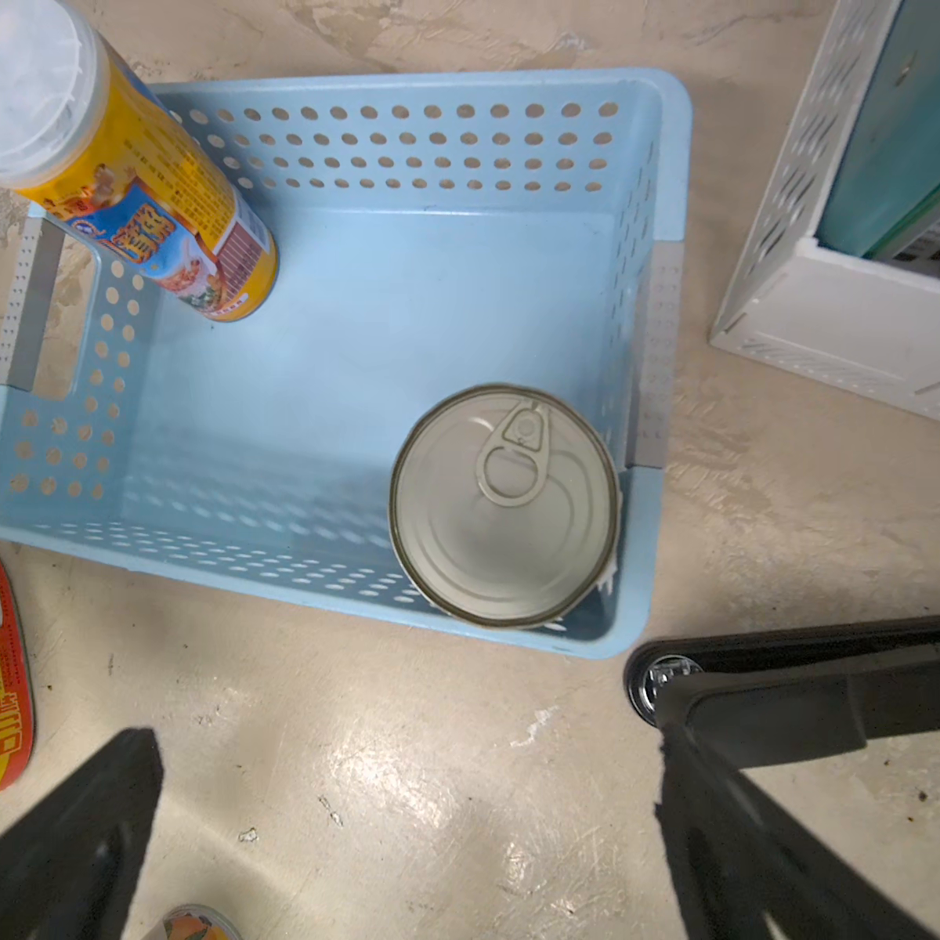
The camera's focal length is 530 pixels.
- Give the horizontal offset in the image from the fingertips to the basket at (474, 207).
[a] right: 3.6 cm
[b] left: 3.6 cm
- a
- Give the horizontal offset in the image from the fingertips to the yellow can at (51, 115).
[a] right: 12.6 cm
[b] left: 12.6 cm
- b
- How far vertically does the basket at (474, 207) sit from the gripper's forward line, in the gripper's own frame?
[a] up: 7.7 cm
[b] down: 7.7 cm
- a
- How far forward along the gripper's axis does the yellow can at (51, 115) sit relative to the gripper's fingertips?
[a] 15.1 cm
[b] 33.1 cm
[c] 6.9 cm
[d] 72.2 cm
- a
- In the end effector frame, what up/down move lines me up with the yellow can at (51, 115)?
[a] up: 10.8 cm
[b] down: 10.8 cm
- a
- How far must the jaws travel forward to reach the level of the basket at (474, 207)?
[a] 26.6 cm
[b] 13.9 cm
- a
